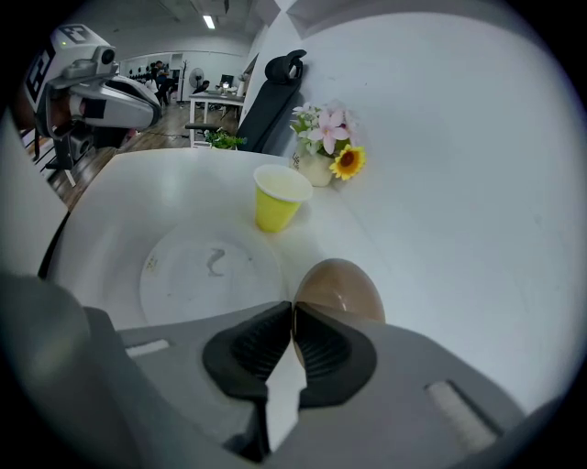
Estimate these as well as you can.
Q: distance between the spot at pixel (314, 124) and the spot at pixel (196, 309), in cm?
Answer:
Looks like 33.0 centimetres.
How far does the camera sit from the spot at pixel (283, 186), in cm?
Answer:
Its depth is about 17.0 centimetres.
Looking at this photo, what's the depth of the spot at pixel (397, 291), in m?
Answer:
The camera is 0.220 metres from the spot at pixel (397, 291).
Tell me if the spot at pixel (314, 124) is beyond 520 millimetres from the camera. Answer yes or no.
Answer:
No
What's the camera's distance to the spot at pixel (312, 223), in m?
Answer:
That's 0.247 metres.
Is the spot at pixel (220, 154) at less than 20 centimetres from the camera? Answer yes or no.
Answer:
No
